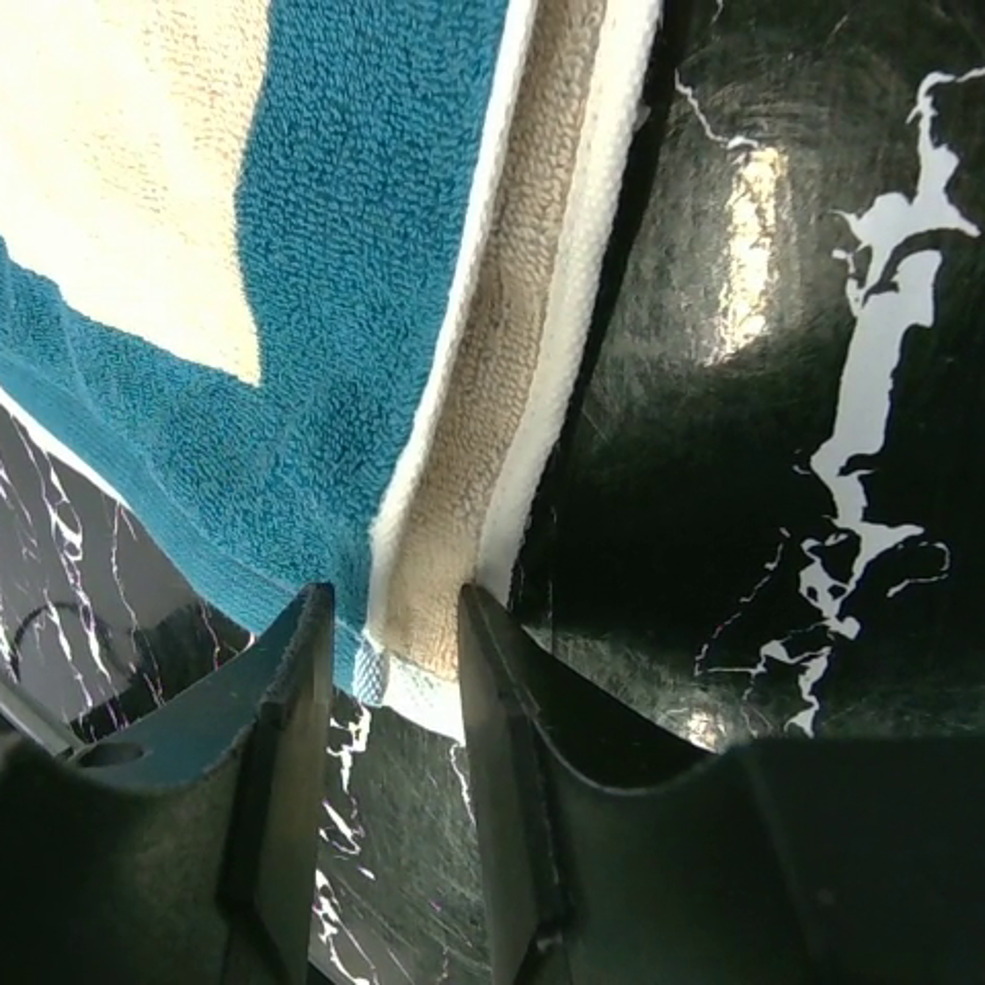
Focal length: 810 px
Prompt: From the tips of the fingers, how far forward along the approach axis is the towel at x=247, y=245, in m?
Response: 0.045 m.

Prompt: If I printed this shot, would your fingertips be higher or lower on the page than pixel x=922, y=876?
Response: Higher.

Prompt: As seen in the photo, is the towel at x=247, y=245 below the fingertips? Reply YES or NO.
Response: NO.

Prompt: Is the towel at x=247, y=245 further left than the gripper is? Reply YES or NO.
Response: YES.

